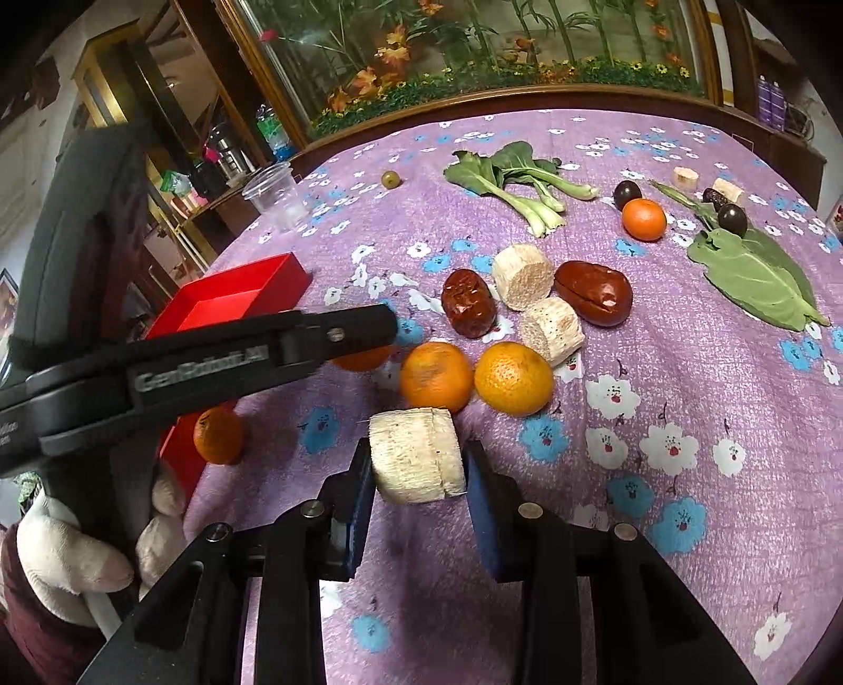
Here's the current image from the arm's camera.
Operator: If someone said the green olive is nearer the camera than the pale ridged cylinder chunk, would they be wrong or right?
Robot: Wrong.
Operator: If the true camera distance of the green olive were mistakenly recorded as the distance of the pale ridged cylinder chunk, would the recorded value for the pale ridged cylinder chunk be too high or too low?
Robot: Too high.
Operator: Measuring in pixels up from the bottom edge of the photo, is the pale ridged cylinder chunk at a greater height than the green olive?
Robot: No.
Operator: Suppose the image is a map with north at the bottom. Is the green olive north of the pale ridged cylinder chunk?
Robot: No.
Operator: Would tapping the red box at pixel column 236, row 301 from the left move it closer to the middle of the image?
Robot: Yes.
